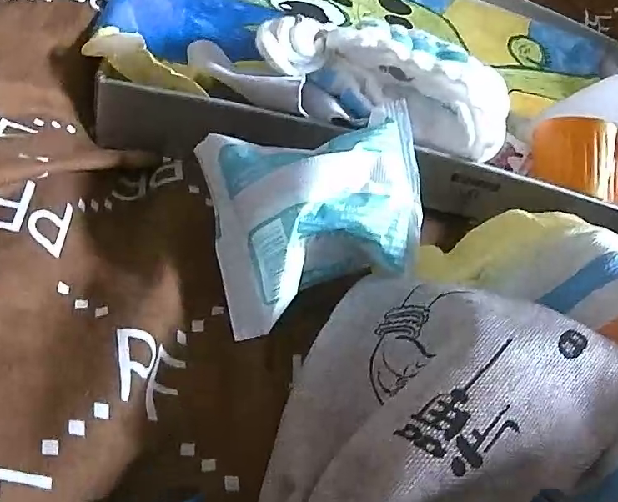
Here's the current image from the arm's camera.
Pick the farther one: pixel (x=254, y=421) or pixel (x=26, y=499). It's pixel (x=254, y=421).
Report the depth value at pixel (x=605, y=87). Around 31.6 cm.
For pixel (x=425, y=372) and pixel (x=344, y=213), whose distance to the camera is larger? Pixel (x=344, y=213), by depth.
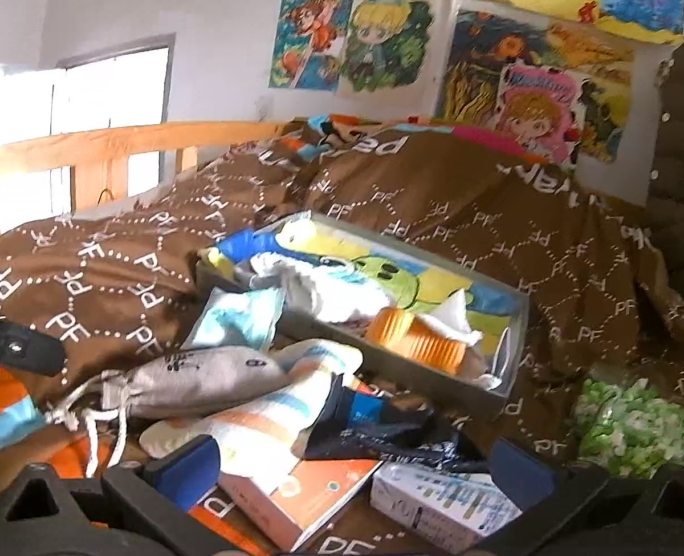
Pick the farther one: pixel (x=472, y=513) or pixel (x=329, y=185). It's pixel (x=329, y=185).
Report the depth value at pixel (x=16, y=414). Around 23.6 cm.
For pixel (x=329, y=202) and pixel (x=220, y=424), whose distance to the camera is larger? Pixel (x=329, y=202), by depth.
